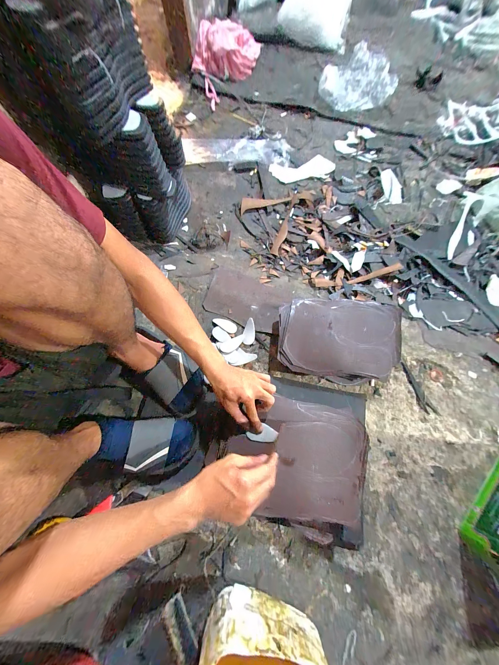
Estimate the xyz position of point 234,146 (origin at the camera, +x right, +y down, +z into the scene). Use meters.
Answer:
(-0.060, -0.755, 0.881)

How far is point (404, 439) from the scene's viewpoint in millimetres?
506

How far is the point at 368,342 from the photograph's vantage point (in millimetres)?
511

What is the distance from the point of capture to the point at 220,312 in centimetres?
60.0

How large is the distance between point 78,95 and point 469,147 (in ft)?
4.168

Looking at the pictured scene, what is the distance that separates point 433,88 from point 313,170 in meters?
0.723

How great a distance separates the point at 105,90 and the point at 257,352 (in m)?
0.606

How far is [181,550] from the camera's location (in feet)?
1.421

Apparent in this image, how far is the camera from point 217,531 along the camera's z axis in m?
0.441

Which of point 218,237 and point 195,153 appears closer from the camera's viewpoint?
point 218,237

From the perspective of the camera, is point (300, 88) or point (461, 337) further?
point (300, 88)

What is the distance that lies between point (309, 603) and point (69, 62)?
1.055 metres

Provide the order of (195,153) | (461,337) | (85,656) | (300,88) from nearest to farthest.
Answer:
(85,656)
(461,337)
(195,153)
(300,88)

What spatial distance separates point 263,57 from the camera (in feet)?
3.331

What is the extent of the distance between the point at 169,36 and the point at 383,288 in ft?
5.735

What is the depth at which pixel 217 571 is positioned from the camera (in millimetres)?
417

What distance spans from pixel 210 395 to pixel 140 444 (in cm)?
16.3

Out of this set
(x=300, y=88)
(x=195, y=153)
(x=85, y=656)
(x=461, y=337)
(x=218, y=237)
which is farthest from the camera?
(x=300, y=88)

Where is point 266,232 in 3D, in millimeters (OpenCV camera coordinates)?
(58, -351, 760)

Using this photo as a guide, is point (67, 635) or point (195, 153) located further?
point (195, 153)

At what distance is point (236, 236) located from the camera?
76.1 cm

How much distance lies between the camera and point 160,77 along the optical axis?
1.026m

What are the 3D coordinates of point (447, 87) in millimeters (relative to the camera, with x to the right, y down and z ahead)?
(858, -1065, 944)
